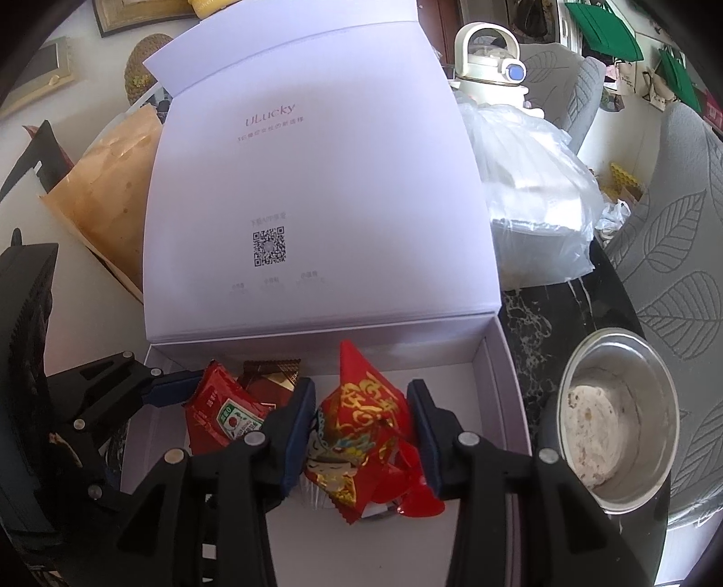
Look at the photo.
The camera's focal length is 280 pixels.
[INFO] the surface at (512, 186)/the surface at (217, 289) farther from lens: the surface at (217, 289)
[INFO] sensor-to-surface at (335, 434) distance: 9.2 cm
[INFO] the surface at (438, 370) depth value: 16.9 cm
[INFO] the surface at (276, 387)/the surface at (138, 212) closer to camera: the surface at (276, 387)
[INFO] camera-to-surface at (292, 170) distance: 13.4 cm
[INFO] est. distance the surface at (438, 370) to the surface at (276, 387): 10.0 cm
